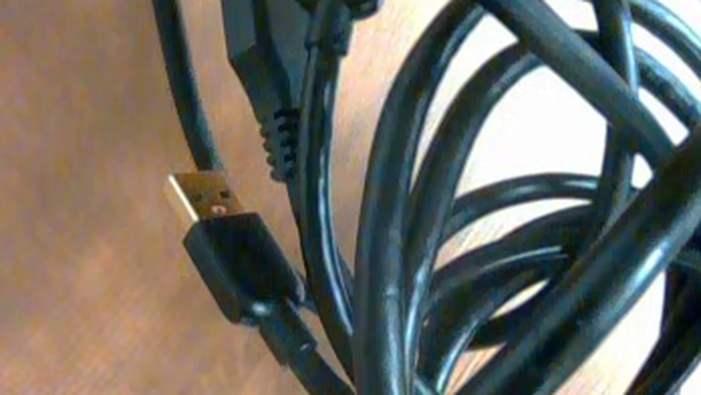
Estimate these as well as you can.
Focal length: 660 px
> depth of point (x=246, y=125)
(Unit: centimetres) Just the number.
16.3
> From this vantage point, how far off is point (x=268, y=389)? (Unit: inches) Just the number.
6.4
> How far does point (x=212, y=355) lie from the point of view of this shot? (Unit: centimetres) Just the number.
16.0
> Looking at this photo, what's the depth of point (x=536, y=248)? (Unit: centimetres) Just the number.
13.1
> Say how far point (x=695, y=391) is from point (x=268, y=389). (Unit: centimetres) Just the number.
12.6
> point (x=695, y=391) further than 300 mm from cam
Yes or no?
no
